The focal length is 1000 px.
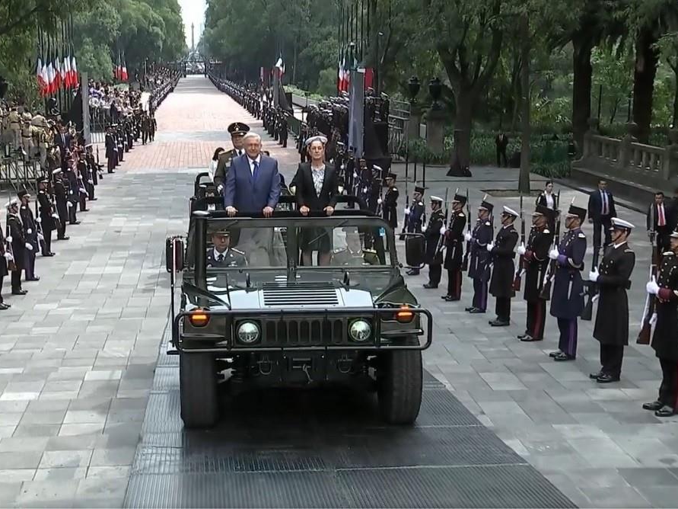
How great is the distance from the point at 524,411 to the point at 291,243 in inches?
111

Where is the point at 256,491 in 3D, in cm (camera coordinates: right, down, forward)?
(-60, 171, 724)

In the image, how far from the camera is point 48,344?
40.7ft

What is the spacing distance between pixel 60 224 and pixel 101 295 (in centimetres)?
601

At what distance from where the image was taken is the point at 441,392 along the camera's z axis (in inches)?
398

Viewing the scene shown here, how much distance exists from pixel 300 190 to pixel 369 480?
11.7 feet

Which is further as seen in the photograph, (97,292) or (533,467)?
(97,292)

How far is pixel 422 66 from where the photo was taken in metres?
40.3

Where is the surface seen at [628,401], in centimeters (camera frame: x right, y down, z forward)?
(287, 146, 1006)

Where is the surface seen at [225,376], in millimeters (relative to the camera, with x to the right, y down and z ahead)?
(-1157, 1239, 10176)

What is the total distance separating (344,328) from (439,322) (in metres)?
6.23

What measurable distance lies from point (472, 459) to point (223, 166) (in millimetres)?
7382

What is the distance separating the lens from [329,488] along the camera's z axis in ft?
23.9

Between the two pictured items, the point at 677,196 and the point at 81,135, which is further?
the point at 81,135

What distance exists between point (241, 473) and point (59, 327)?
668 cm

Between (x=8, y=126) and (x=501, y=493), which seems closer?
(x=501, y=493)

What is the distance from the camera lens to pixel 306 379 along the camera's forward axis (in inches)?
322

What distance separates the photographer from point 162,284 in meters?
16.7

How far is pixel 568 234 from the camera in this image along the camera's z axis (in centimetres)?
1200

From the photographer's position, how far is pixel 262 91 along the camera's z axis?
257ft

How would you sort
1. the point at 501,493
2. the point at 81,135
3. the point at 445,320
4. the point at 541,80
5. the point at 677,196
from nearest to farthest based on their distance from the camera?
the point at 501,493 < the point at 445,320 < the point at 677,196 < the point at 81,135 < the point at 541,80

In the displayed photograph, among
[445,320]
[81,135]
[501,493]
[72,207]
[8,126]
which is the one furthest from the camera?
[81,135]

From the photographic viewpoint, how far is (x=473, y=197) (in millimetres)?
28486
